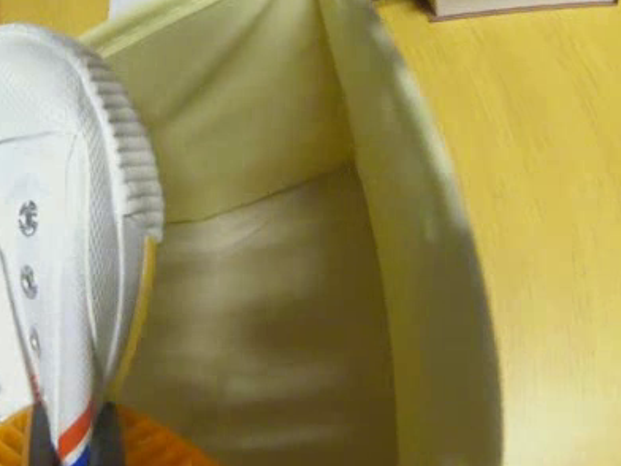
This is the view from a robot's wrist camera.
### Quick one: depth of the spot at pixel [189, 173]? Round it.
10 in

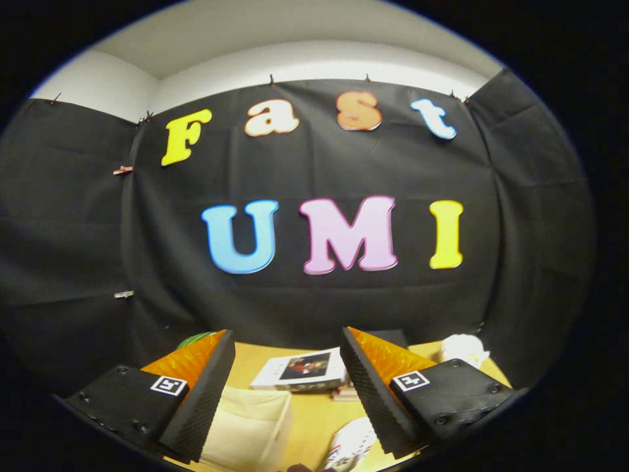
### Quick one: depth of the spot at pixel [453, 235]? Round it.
31 in

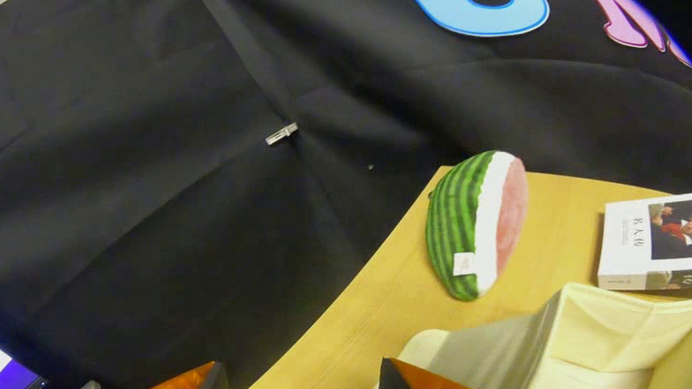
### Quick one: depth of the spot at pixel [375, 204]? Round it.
42 in

